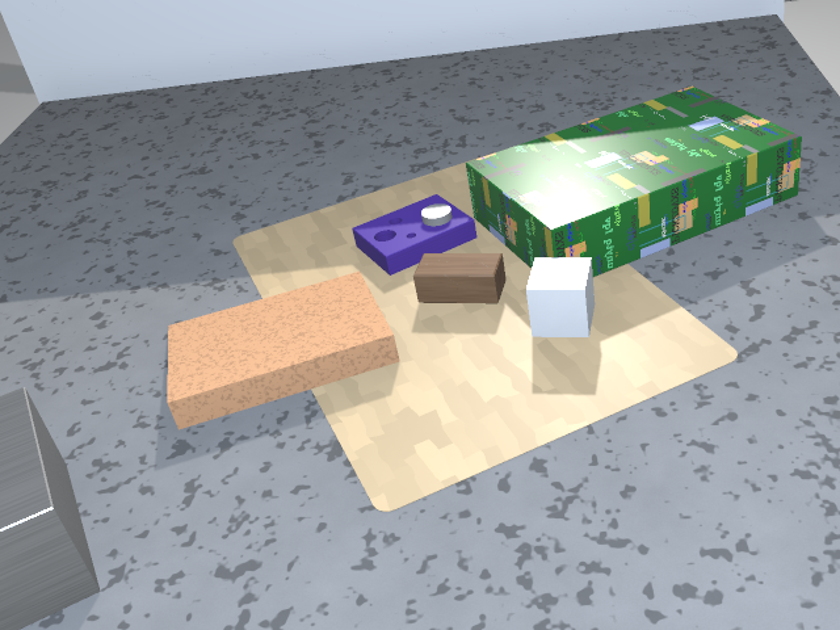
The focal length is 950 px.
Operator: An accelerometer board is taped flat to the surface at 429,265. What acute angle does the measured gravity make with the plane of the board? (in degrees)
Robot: 90
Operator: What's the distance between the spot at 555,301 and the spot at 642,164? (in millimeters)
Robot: 152
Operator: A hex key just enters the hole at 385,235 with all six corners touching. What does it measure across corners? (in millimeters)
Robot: 17
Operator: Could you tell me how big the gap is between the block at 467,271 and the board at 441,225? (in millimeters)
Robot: 27
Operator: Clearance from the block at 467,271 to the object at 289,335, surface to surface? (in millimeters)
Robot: 29
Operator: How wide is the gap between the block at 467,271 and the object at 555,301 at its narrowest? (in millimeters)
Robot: 29
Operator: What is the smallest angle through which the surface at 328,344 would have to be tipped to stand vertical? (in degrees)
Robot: 80
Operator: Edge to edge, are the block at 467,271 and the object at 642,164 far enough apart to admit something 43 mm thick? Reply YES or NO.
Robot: NO
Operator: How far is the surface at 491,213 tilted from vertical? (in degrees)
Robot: 0
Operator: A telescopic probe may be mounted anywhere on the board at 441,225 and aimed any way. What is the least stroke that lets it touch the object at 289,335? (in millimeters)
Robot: 14
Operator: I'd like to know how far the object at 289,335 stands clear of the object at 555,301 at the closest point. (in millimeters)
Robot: 87
